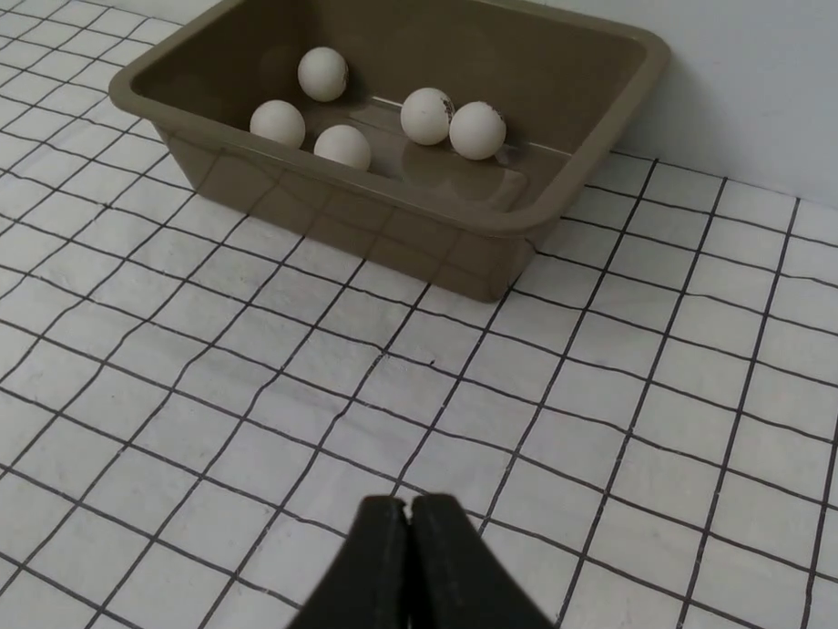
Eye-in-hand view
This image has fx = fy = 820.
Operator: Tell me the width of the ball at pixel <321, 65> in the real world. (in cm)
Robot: 3.9 cm.
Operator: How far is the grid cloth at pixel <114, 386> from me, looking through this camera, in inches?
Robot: 19.1 in.
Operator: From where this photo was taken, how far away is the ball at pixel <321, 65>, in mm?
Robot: 649 mm.
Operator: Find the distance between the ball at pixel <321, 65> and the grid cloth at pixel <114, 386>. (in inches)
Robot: 12.3 in.
